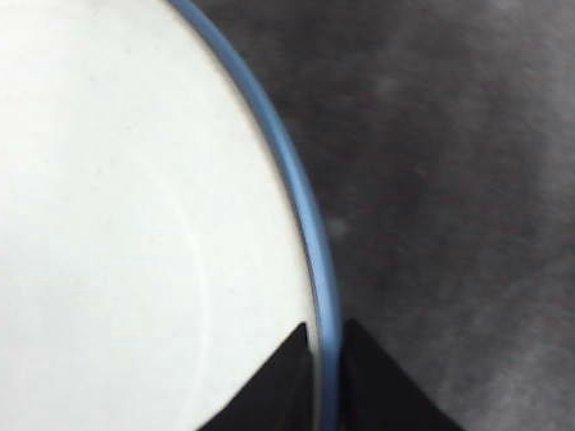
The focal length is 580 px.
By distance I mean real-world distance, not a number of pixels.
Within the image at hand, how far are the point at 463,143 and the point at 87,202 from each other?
0.114m

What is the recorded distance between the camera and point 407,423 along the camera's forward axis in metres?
0.081

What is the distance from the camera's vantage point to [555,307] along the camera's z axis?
0.523 ft

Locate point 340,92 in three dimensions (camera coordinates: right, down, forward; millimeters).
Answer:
(19, -44, 205)

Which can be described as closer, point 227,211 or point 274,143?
point 274,143

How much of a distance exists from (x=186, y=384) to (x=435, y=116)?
0.111 meters

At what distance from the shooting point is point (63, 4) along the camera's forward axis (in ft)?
0.501

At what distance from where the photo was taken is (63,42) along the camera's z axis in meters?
0.157

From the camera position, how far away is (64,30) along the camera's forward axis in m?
0.156

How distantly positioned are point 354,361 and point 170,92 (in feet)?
0.272

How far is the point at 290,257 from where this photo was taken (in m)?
0.137

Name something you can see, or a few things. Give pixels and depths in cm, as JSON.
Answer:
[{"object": "white plate", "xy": [72, 218], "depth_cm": 16.9}]

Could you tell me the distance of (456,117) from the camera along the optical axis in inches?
7.18

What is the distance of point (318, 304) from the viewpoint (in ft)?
0.364

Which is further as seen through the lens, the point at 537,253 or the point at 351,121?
the point at 351,121

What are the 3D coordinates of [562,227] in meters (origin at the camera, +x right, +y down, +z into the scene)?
(0.079, 0.004, 0.162)

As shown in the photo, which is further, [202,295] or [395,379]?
[202,295]
